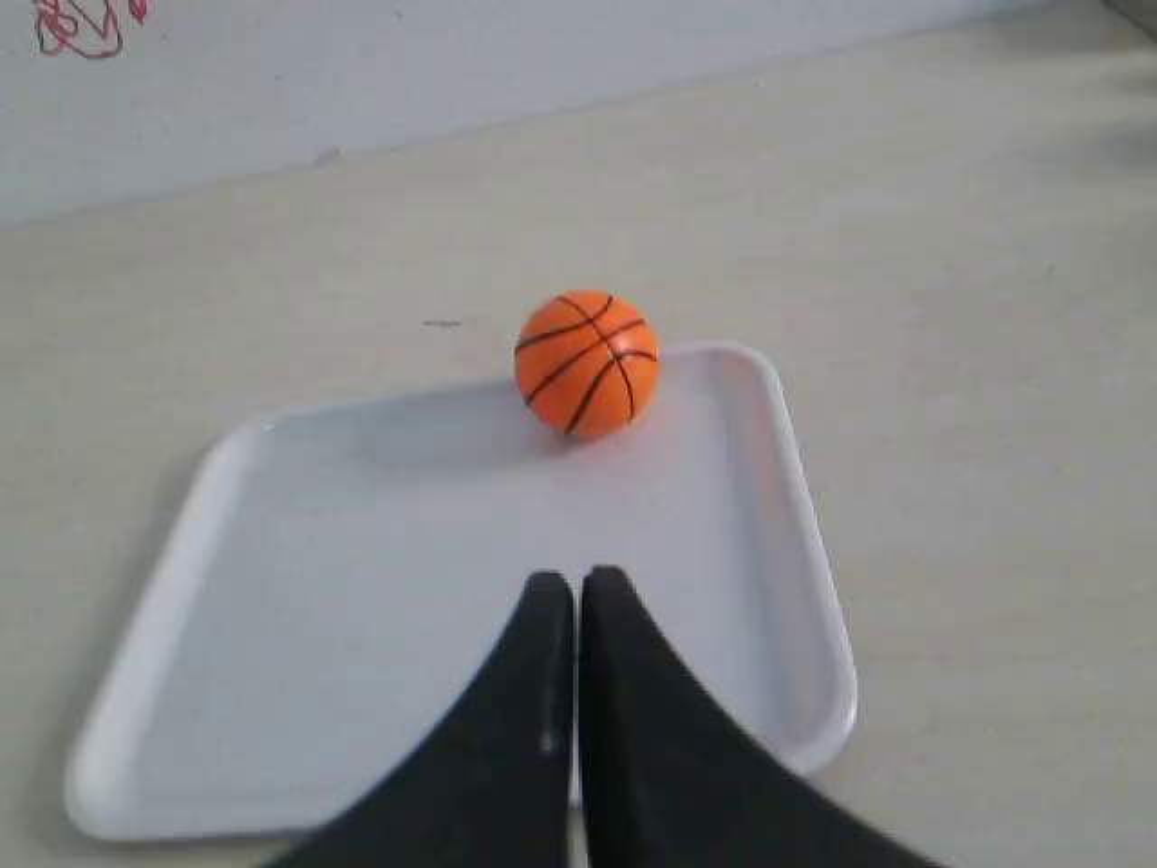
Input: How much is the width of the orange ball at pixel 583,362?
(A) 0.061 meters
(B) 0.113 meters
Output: (A) 0.061 meters
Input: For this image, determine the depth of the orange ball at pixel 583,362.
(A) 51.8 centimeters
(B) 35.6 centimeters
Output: (B) 35.6 centimeters
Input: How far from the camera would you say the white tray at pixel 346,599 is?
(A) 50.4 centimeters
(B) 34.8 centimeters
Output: (B) 34.8 centimeters
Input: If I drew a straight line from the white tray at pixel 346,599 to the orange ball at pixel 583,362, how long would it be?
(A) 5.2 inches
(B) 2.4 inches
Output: (A) 5.2 inches
